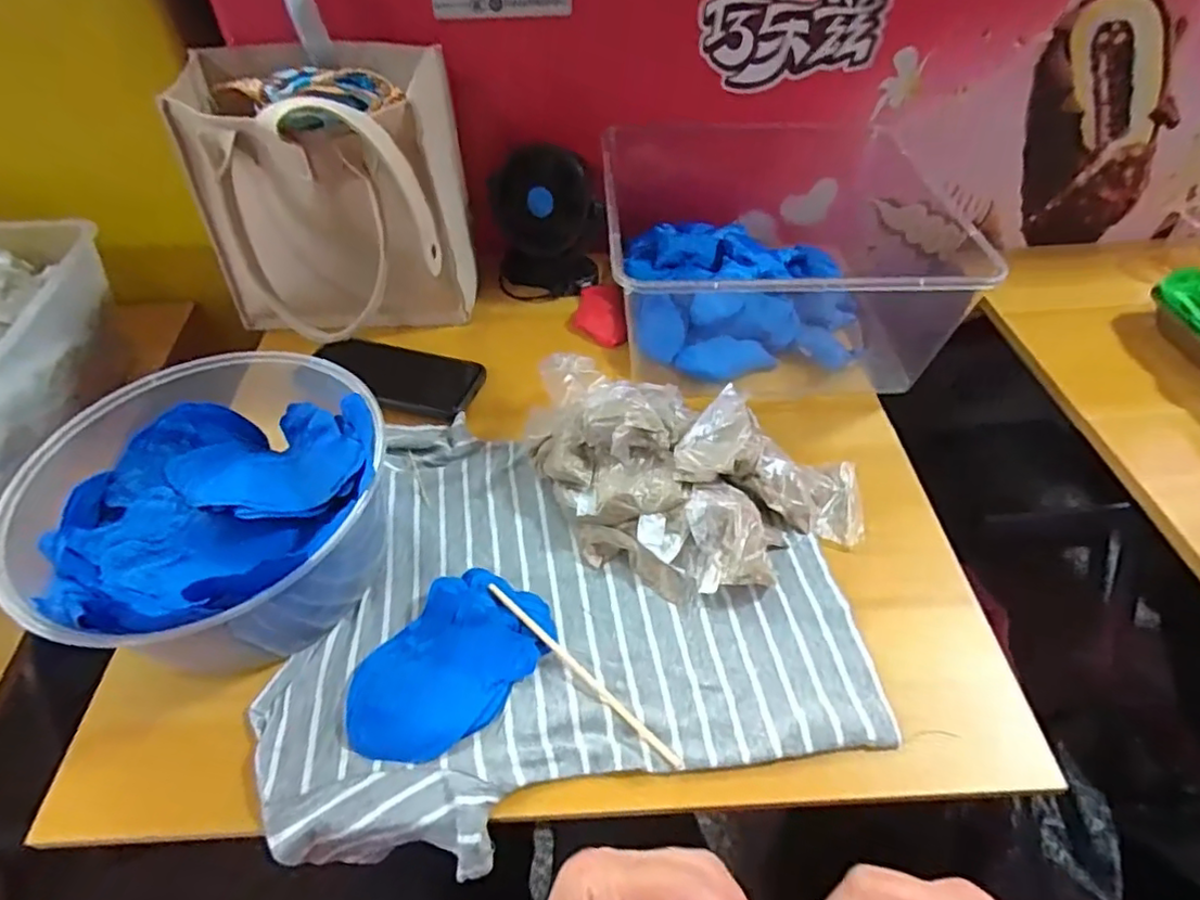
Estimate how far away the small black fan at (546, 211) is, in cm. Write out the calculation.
Opposite edges: (545, 142), (545, 297)
Physical span ≈ 16.2 cm
Span in the image = 297 - 142 = 155 px
Focal length ≈ 650 px
Distance from the camera = focal length · physical span / span in the image = 650 · 16.2 / 155 = 67.9 cm
